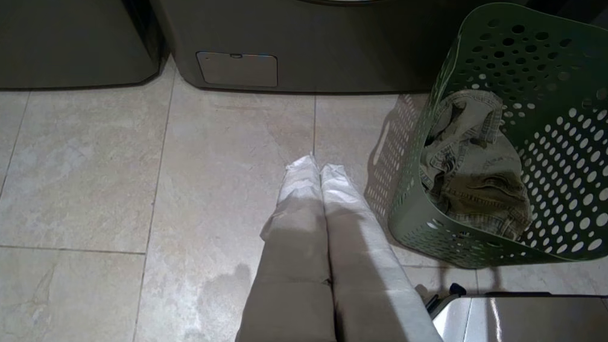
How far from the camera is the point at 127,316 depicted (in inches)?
29.82

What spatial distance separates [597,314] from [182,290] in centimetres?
68.8

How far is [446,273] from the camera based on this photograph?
789mm

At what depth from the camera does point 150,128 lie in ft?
2.914

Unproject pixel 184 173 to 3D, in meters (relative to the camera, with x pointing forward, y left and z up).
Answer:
(0.857, 0.264, -0.005)

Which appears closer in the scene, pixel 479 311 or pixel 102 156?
pixel 479 311

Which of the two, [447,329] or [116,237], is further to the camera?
[116,237]

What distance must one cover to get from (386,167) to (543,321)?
44.2 centimetres

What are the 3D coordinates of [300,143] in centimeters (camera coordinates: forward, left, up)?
(90.0, 1.1, 6.3)

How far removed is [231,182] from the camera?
85.5 centimetres

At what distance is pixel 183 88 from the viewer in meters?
0.928

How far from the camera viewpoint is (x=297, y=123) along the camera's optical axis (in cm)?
91.8

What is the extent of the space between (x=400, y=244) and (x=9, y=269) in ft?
2.684

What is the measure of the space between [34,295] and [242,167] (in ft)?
1.657

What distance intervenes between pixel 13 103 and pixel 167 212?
0.465 metres

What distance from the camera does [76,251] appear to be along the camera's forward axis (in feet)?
2.594

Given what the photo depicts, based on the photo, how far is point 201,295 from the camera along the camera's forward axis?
2.544 ft

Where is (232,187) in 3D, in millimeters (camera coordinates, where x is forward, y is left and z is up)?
(851, 157, -37)

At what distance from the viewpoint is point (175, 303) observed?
768 millimetres

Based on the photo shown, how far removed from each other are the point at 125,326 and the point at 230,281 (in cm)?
22.8
